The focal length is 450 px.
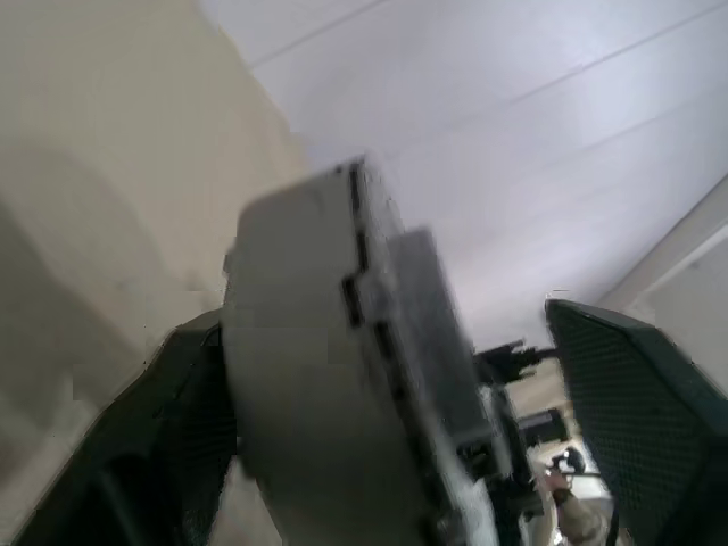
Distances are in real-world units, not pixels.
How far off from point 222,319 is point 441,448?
42mm

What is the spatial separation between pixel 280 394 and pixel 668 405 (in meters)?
0.06

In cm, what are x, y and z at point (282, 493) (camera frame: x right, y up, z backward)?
(-1.3, -3.5, -7.3)

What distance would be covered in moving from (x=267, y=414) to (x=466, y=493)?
3.6cm

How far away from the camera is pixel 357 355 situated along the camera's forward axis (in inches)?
2.62

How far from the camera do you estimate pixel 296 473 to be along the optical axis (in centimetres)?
7.1

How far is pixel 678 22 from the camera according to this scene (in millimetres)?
692

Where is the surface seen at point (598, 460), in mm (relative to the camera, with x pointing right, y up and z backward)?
(44, -34, -84)

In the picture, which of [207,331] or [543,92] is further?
[543,92]

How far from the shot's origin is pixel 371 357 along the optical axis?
0.217 ft

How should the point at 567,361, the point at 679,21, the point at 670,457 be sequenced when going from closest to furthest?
the point at 670,457, the point at 567,361, the point at 679,21

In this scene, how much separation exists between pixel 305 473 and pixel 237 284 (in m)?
0.03

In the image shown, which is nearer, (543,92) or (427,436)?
(427,436)

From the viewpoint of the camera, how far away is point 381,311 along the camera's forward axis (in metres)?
0.07

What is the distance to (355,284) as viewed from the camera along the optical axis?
0.07 meters

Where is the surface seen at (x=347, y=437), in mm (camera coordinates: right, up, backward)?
(-3, -24, -67)

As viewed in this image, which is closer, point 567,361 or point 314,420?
point 314,420

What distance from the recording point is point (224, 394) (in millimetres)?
75

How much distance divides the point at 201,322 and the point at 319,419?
2.9 cm

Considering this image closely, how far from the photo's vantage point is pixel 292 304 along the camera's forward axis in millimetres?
72

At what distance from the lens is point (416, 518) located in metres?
0.07

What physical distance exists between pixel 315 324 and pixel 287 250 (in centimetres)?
1.6

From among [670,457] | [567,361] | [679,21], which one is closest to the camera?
[670,457]
